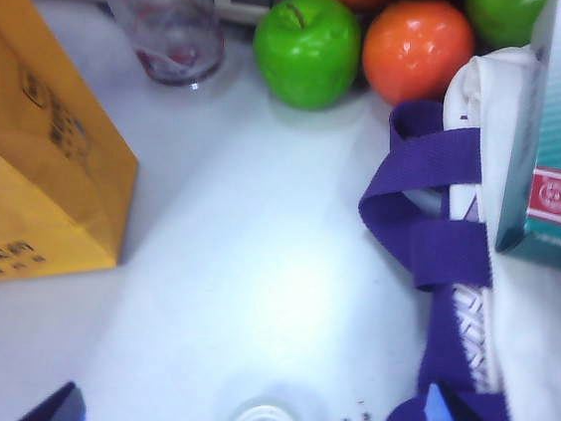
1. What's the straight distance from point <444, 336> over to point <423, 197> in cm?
8.8
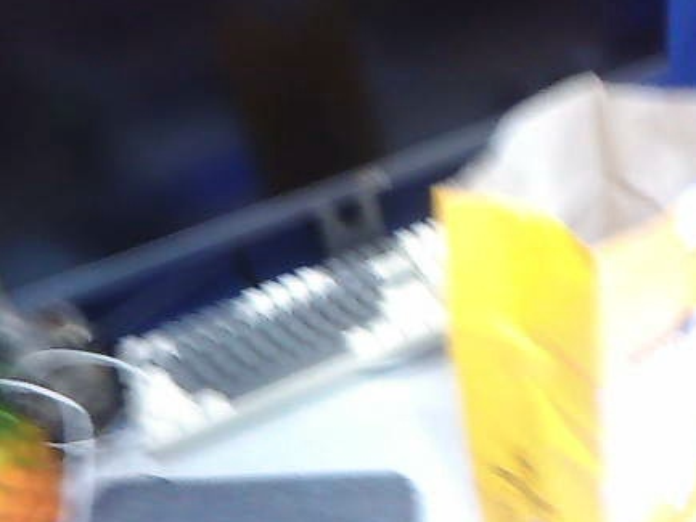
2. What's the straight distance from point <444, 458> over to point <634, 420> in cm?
25.0
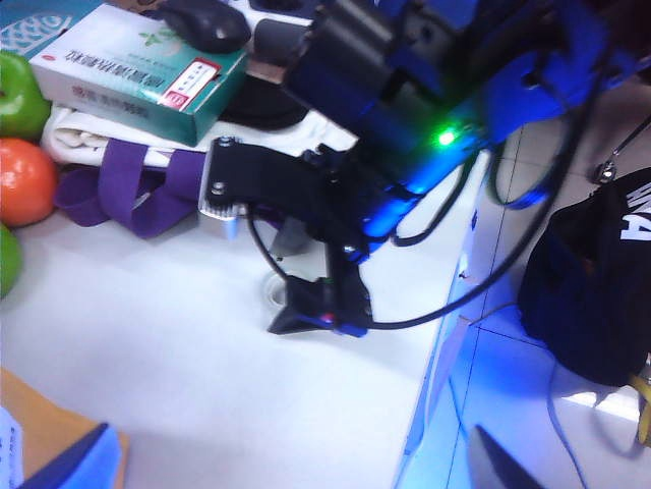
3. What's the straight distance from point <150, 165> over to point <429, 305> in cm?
26.4
